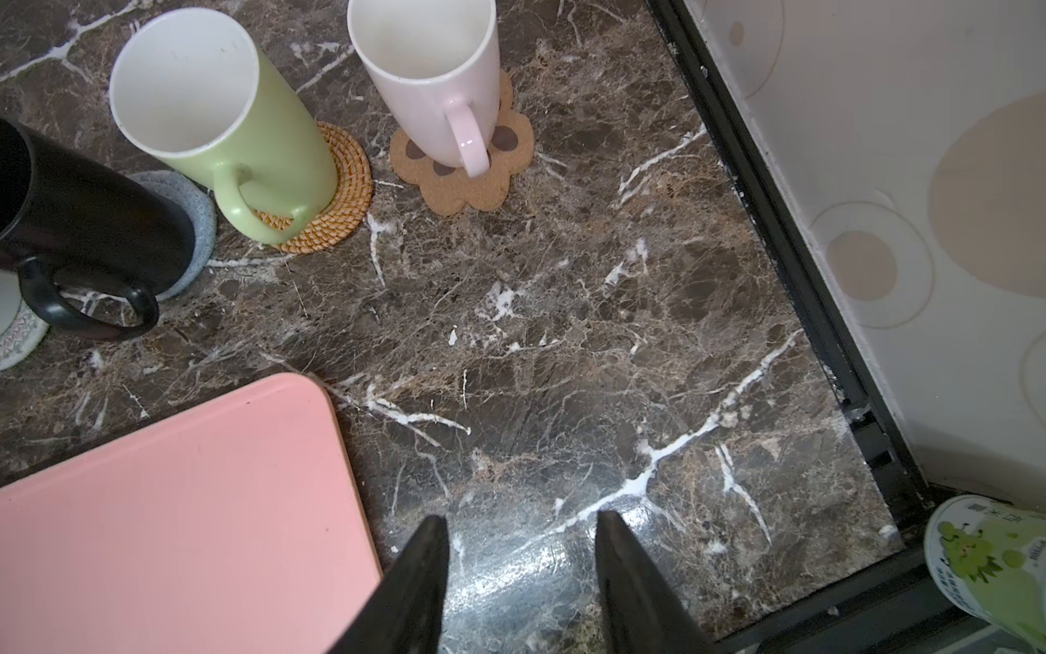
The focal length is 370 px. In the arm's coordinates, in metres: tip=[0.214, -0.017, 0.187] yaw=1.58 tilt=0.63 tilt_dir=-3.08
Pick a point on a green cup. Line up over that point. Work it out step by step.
Green cup: pixel (205, 105)
Where the gripper would land: (530, 442)
Offset right in the image: about -0.212 m
Offset up in the image: about 0.201 m
Image right, in the arm's axes = (cos(yaw), sin(yaw)) = (cos(1.58), sin(1.58)) = (-0.009, 1.000)
Image up, in the arm's axes = (-sin(yaw), cos(yaw)) = (-1.000, -0.009)
Move = offset right * image right + offset up * image up = -0.212 * (-0.009, 1.000) + 0.201 * (-1.000, -0.009) = (-0.199, -0.214) m
Goal = tip + move = (0.214, -0.017) + (-0.199, -0.214) = (0.015, -0.231) m
Length of the move = sqrt((-0.199)^2 + (-0.214)^2) = 0.292 m
Lined up to begin with (within 0.02 m)? 0.292 >= 0.02, so no
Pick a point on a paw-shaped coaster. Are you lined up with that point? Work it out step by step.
Paw-shaped coaster: pixel (448, 187)
Where the gripper would land: (530, 442)
Offset right in the image: about -0.067 m
Offset up in the image: about 0.185 m
Image right, in the arm's axes = (cos(yaw), sin(yaw)) = (cos(1.58), sin(1.58)) = (-0.009, 1.000)
Image up, in the arm's axes = (-sin(yaw), cos(yaw)) = (-1.000, -0.009)
Move = offset right * image right + offset up * image up = -0.067 * (-0.009, 1.000) + 0.185 * (-1.000, -0.009) = (-0.184, -0.069) m
Goal = tip + move = (0.214, -0.017) + (-0.184, -0.069) = (0.030, -0.086) m
Length of the move = sqrt((-0.184)^2 + (-0.069)^2) = 0.197 m
Lined up (within 0.02 m)? 0.197 >= 0.02, so no
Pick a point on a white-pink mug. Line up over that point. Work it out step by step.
White-pink mug: pixel (426, 44)
Where the gripper would land: (530, 442)
Offset right in the image: about -0.072 m
Offset up in the image: about 0.248 m
Image right, in the arm's axes = (cos(yaw), sin(yaw)) = (cos(1.58), sin(1.58)) = (-0.009, 1.000)
Image up, in the arm's axes = (-sin(yaw), cos(yaw)) = (-1.000, -0.009)
Move = offset right * image right + offset up * image up = -0.072 * (-0.009, 1.000) + 0.248 * (-1.000, -0.009) = (-0.247, -0.074) m
Goal = tip + move = (0.214, -0.017) + (-0.247, -0.074) = (-0.033, -0.091) m
Length of the move = sqrt((-0.247)^2 + (-0.074)^2) = 0.258 m
Lined up to begin with (within 0.02 m)? 0.258 >= 0.02, so no
